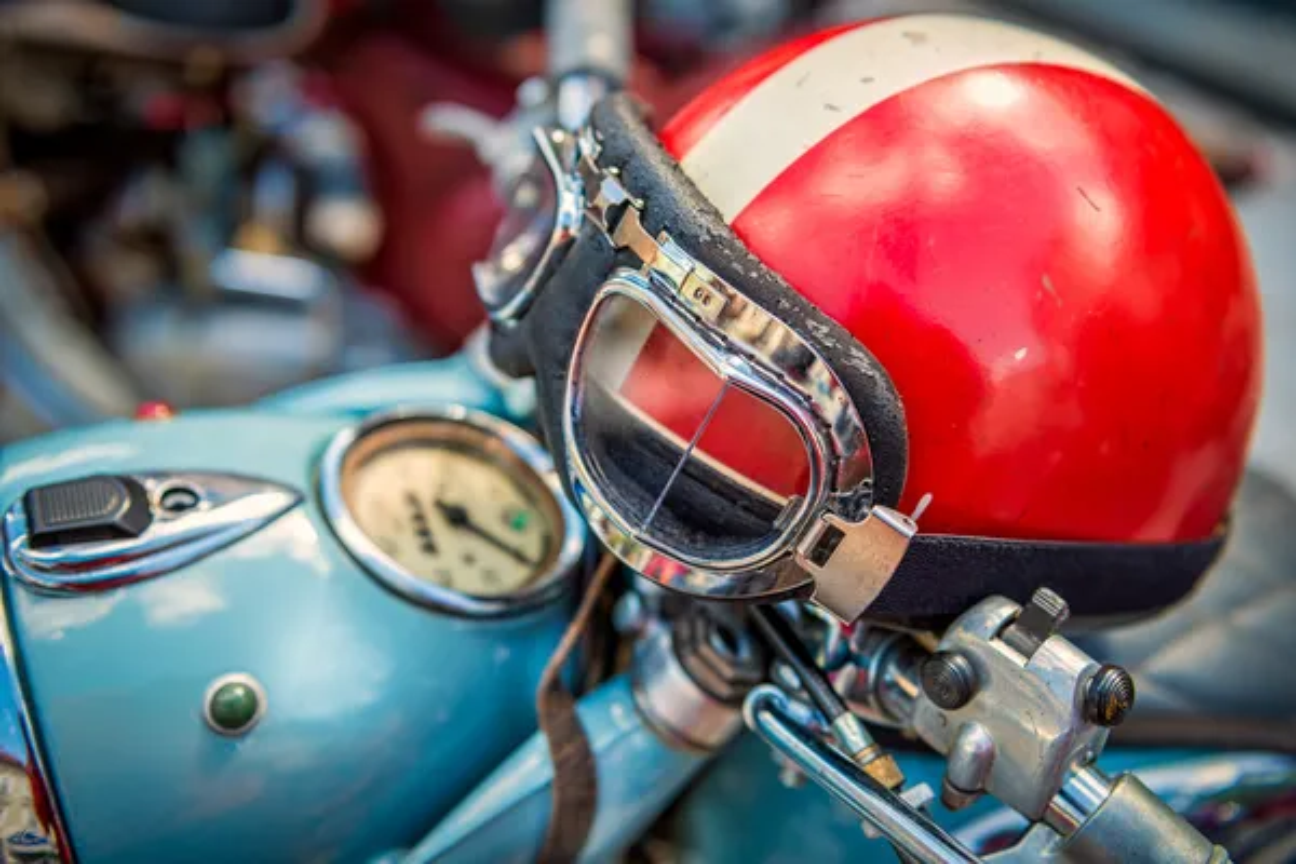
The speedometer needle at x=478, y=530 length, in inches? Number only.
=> 1.8
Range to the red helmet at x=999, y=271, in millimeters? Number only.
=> 589
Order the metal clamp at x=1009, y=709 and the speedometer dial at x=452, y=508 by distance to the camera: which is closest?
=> metal clamp
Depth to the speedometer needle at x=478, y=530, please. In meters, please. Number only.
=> 0.691
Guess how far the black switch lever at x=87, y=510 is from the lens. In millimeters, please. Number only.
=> 621
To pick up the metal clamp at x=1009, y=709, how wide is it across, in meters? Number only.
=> 0.055
